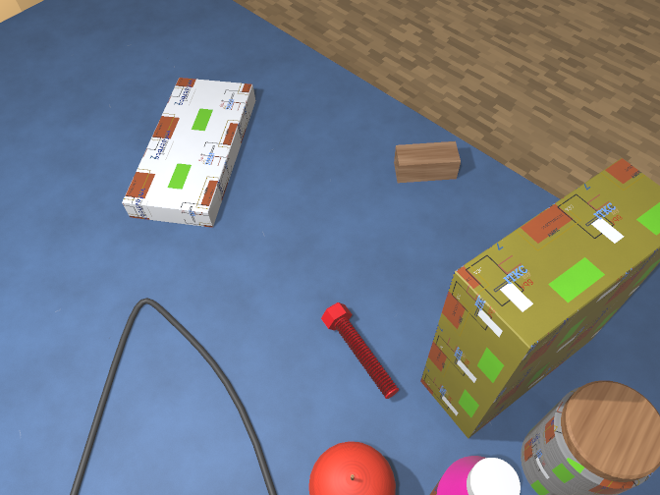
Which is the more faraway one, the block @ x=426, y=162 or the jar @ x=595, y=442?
block
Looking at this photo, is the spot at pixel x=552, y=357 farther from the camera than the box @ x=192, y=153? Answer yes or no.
no
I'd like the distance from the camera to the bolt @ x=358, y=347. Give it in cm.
54.6
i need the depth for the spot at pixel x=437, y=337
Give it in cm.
45.2
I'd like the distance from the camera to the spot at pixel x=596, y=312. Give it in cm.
42.1
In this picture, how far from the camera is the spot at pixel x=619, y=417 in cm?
40.2
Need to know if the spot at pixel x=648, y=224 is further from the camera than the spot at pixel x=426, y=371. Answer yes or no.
no
